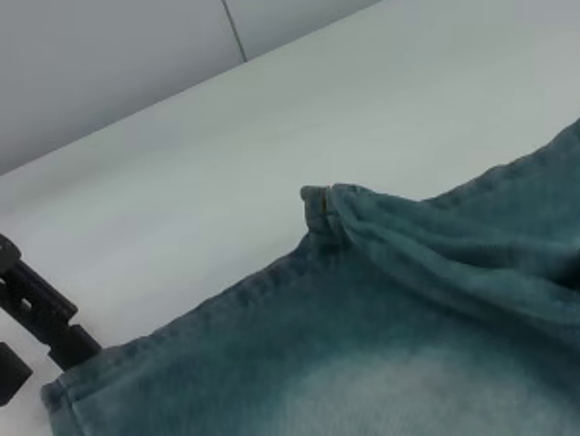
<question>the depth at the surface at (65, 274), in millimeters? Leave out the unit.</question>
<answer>657</answer>
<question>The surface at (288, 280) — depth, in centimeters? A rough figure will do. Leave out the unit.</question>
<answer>54</answer>
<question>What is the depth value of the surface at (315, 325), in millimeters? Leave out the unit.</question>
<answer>504</answer>
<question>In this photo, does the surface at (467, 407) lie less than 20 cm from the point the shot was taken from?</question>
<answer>nope</answer>
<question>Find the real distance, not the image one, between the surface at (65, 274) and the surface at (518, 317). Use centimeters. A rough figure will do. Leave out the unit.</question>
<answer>31</answer>
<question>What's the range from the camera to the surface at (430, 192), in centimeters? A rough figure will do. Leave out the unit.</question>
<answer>59</answer>
